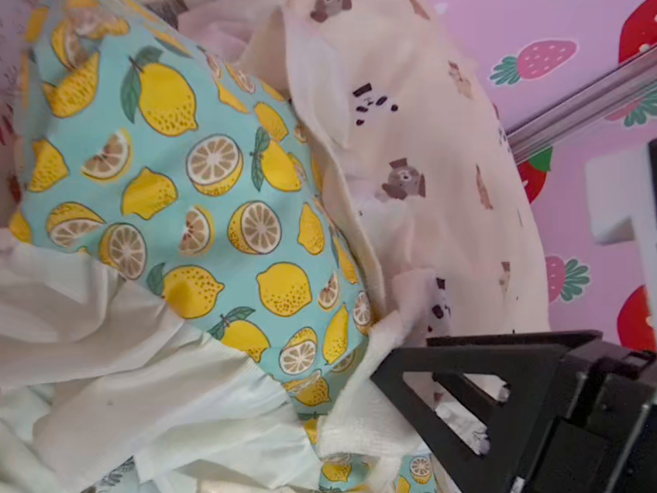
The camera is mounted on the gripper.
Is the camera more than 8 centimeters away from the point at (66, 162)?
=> Yes
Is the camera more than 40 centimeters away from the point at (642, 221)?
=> No
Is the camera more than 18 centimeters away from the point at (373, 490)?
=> Yes
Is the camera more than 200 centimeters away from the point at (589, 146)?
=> No
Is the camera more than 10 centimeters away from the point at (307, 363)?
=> Yes
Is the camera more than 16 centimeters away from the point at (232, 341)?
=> Yes
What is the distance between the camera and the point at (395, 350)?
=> 25.1 centimeters
